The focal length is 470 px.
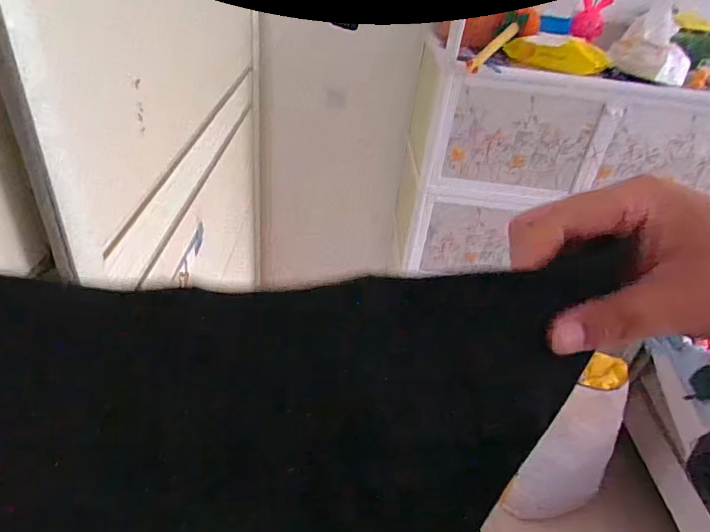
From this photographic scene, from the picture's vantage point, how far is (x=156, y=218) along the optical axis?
654mm

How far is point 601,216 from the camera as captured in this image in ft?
0.668

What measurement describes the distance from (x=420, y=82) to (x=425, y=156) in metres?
0.310

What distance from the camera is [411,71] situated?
1341 millimetres

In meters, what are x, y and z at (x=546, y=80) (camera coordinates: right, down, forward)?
(0.395, -0.383, 0.990)

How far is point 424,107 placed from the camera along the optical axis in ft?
4.301

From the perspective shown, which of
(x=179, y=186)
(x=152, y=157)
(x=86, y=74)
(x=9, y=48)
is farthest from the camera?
(x=179, y=186)

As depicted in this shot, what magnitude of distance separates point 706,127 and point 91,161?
1.159 metres

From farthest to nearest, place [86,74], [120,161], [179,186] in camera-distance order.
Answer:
[179,186]
[120,161]
[86,74]

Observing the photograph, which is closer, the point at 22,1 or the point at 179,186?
the point at 22,1

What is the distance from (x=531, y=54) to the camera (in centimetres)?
101.4

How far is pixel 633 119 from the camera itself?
3.362 feet

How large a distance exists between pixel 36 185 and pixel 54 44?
0.385 ft

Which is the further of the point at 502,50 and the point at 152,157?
the point at 502,50

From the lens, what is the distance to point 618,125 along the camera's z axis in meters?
1.028

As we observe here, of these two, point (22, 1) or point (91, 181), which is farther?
point (91, 181)

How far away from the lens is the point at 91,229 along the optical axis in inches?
19.01

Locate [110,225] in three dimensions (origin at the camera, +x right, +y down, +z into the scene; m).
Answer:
(-0.275, -0.046, 0.527)

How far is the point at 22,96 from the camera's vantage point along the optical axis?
36.2 cm

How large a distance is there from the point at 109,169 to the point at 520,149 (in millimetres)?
878

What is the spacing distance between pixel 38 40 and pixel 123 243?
0.823 ft

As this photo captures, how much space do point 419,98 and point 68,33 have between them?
1.058 meters

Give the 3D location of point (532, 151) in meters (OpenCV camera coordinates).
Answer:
(0.401, -0.261, 1.086)
